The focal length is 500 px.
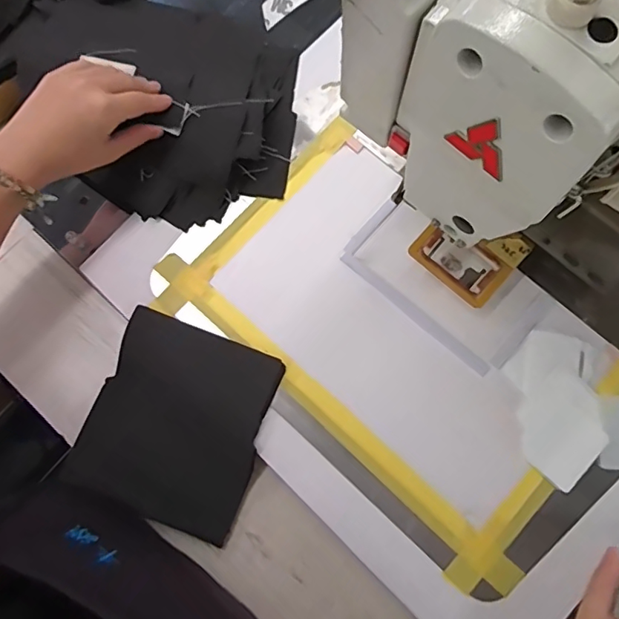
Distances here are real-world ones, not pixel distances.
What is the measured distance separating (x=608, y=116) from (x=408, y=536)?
337 millimetres

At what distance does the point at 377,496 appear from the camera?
418 millimetres

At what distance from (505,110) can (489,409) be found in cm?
26.9

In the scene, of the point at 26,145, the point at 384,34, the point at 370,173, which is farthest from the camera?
the point at 370,173

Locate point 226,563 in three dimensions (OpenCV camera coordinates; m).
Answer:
(-0.070, 0.215, 0.426)

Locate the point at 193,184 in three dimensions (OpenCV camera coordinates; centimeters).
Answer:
(-10.7, -11.5, 46.5)

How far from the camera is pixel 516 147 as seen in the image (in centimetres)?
25.0

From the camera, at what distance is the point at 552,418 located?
0.42 meters

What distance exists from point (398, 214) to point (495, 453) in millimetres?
225

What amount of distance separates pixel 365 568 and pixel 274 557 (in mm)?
77

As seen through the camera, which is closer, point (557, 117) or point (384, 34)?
point (557, 117)

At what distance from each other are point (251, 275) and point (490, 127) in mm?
264

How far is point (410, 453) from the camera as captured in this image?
0.43 meters

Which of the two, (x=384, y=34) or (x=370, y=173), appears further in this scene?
(x=370, y=173)

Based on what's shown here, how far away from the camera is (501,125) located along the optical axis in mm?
243

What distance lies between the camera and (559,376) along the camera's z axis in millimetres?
428

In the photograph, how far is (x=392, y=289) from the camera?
17.92 inches

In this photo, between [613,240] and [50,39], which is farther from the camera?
[50,39]

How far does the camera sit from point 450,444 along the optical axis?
0.43 meters

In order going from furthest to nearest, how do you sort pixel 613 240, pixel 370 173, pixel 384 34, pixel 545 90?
1. pixel 370 173
2. pixel 613 240
3. pixel 384 34
4. pixel 545 90

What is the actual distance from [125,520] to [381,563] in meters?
0.21

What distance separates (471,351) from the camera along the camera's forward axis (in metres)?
0.44

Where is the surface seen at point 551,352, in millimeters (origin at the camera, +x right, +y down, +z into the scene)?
(208, 37, 434)
